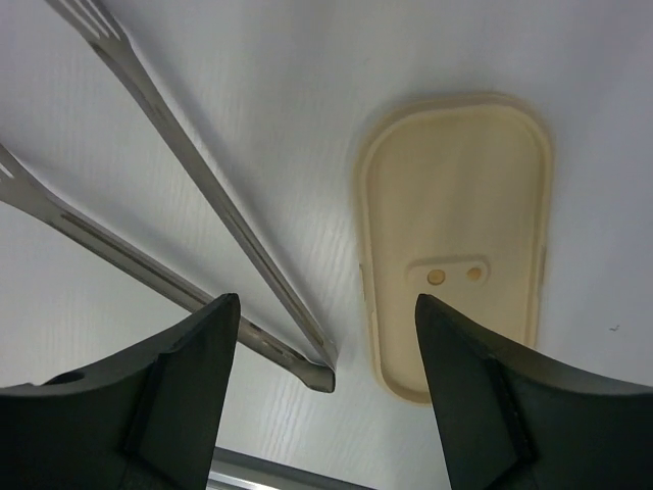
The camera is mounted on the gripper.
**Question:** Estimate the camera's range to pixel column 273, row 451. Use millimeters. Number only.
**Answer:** 301

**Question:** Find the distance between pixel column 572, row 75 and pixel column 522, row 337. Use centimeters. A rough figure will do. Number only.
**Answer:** 14

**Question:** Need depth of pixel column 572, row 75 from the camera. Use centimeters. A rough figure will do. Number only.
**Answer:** 19

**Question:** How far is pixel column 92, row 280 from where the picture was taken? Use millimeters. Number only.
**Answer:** 253

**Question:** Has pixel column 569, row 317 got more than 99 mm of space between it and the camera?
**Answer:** Yes

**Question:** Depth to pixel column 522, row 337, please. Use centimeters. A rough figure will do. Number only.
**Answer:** 24

